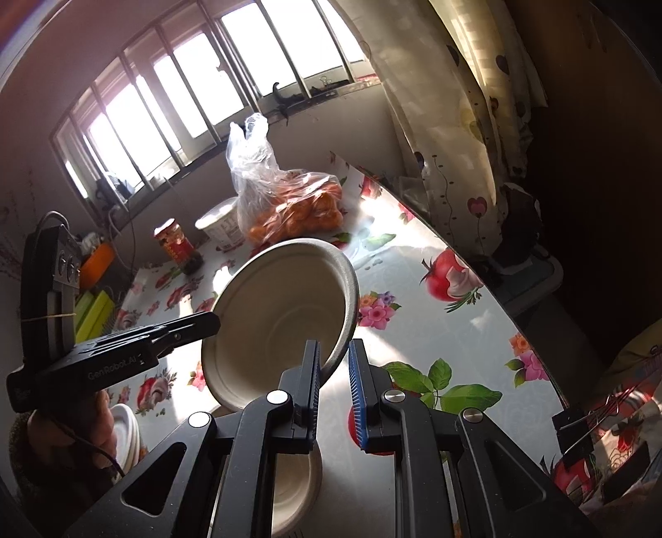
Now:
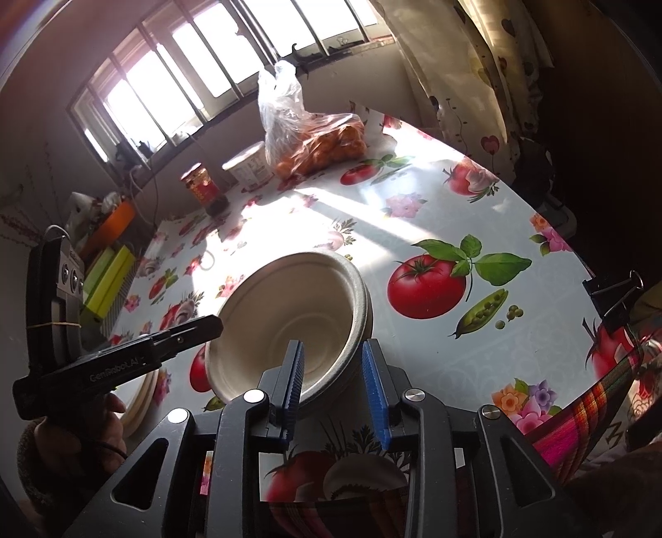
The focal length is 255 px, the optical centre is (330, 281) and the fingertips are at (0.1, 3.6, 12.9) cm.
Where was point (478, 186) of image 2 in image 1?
[459, 289]
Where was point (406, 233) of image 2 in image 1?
[373, 351]
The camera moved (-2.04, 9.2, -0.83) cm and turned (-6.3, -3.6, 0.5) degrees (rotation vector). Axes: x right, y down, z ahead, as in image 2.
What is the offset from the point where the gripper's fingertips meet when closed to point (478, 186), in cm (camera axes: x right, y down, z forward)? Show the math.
Match in image 1: (459, 289)
Lens distortion: too large to triangulate
Depth by eye ≈ 24.5 cm
Right of the camera ≈ 17.3 cm
Down from the camera ≈ -11.1 cm
Offset = (right, down, depth) − fingertips = (17.3, -11.1, 24.5) − (0.1, 3.6, 12.9) = (17.2, -14.7, 11.6) cm
If I closed now, would that point be between the fingertips? no
